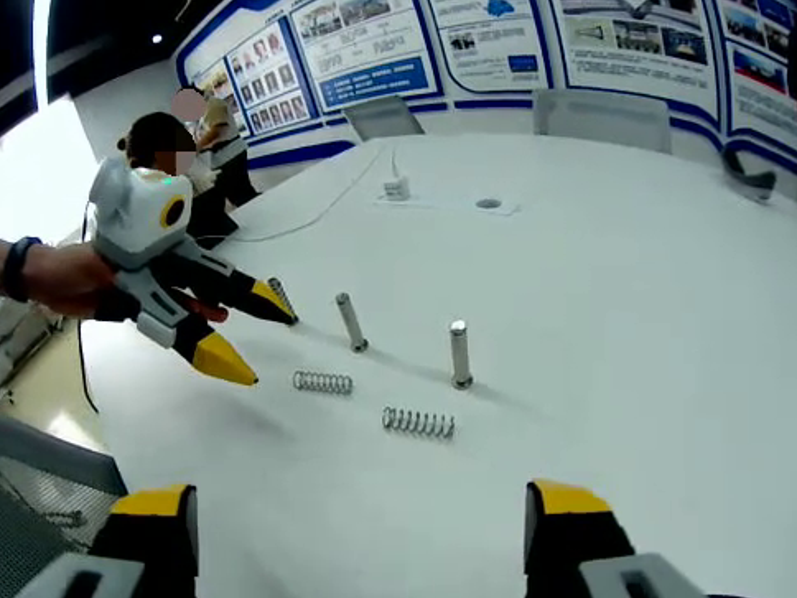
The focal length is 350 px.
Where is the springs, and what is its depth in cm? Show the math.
Location: (420, 420)
Endpoints: (383, 419), (455, 429)
Size in pixels = sqrt((455 - 383)**2 + (429 - 419)**2) = 73 px
True size ~ 5.3 cm
Distance = focal length * true size / size in pixels = 350 * 5.3 / 73 = 25.4 cm
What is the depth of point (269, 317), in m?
0.30
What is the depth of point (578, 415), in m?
0.21
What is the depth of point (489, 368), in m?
0.26
